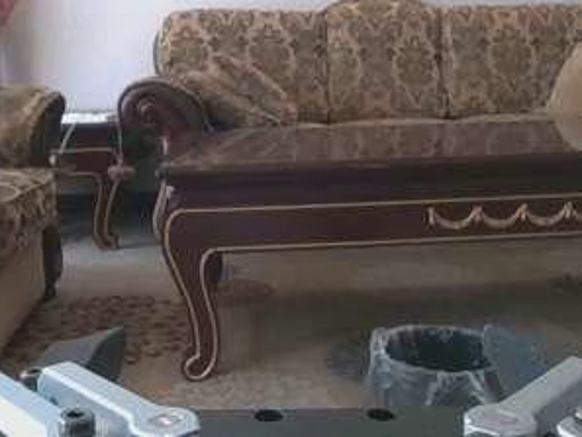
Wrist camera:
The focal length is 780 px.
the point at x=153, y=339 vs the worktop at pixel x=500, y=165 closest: the worktop at pixel x=500, y=165
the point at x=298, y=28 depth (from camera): 3.40 meters
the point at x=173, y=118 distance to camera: 2.81 meters
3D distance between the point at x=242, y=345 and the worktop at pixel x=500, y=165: 0.80 meters
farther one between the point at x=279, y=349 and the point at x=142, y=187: the point at x=142, y=187
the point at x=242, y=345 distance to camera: 2.02 meters
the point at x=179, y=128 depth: 2.83 meters
